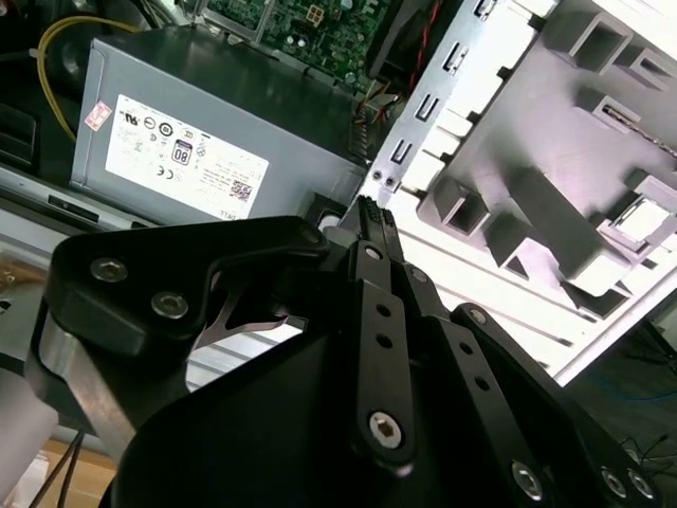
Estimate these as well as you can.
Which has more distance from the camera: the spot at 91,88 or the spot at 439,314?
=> the spot at 91,88
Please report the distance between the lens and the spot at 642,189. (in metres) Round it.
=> 0.35m
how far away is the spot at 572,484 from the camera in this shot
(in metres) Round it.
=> 0.08m
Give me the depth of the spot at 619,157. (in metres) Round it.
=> 0.35m
